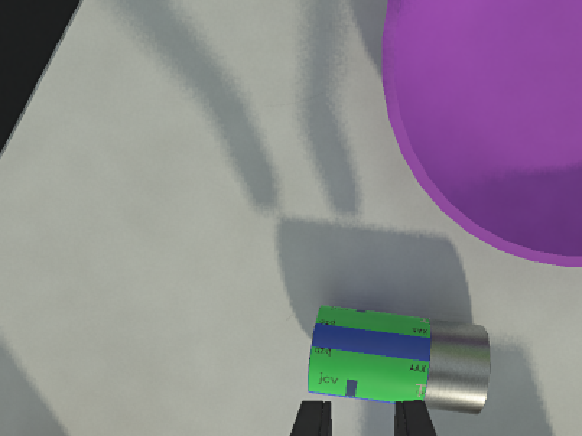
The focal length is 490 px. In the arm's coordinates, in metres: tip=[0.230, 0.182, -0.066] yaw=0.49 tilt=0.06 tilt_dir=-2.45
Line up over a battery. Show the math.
Battery: at (399, 360)
Spot straight below the gripper: (365, 389)
Gap right in the image ≈ 0.009 m
Gap up in the image ≈ 0.009 m
Image right, in the arm's axes = (cos(yaw), sin(yaw)) = (cos(0.49), sin(0.49)) = (0.882, 0.471)
Image up, in the arm's axes = (-sin(yaw), cos(yaw)) = (-0.471, 0.882)
Move = gap right × image right + gap up × image up = 0.009 × (0.882, 0.471) + 0.009 × (-0.471, 0.882) = (0.004, 0.012) m
Target = tip + move = (0.230, 0.182) + (0.004, 0.012) = (0.234, 0.194) m
Distance to move = √(0.004² + 0.012²) = 0.013 m
Lined up already (within 0.02 m)? 0.013 < 0.02, so yes
